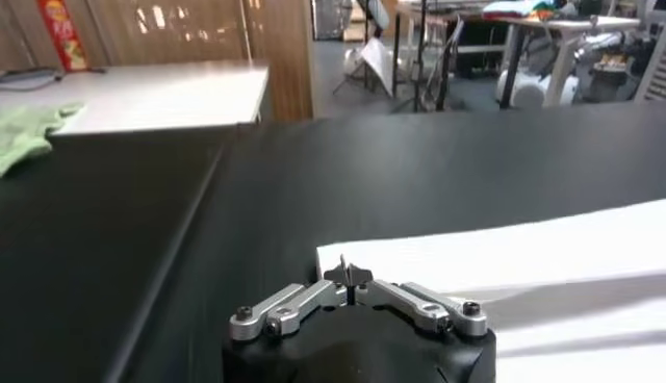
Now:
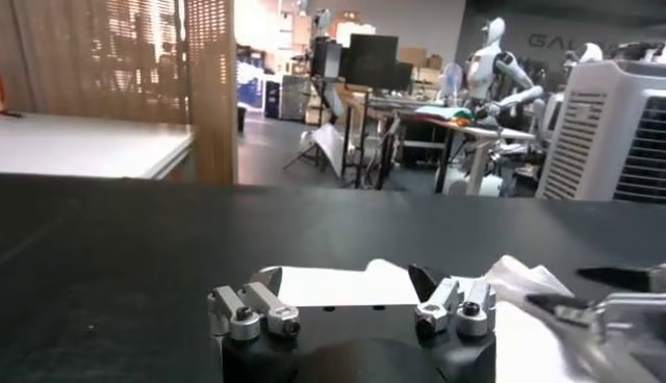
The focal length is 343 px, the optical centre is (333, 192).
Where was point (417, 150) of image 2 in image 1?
[473, 56]
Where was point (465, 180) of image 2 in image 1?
[540, 86]
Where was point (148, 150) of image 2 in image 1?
[239, 90]
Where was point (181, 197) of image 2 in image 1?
[303, 137]
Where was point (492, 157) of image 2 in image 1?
[575, 54]
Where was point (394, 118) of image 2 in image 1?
[457, 21]
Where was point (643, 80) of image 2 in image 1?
out of view
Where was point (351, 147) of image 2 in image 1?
[401, 61]
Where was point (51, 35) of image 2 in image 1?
out of view
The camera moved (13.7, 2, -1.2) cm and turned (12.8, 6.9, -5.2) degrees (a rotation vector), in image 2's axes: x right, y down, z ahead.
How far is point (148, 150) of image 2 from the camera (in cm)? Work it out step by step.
Match in image 1: (239, 90)
Lens distortion: small
With the camera's turn undone = (239, 90) rotated by (-12.8, -6.9, 5.2) degrees = (204, 157)
Disparity in x = 204 - 148 = 56 px
Pixels from centre = 204 - 333 = -129 px
Depth = (focal length * move right - pixels from centre * move ahead) / disparity = (343 * 13.7 - (-129) * (-1.2)) / 56 = (4699.1 - 154.8) / 56 = 4544.3 / 56 = 81.1 cm
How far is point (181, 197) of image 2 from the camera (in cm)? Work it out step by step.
Match in image 1: (303, 137)
Lens distortion: small
With the camera's turn undone = (303, 137) rotated by (-12.8, -6.9, 5.2) degrees = (263, 209)
Disparity in x = 263 - 181 = 82 px
Pixels from centre = 263 - 333 = -70 px
Depth = (focal length * move right - pixels from centre * move ahead) / disparity = (343 * 13.7 - (-70) * (-1.2)) / 82 = (4699.1 - 84) / 82 = 4615.1 / 82 = 56.3 cm
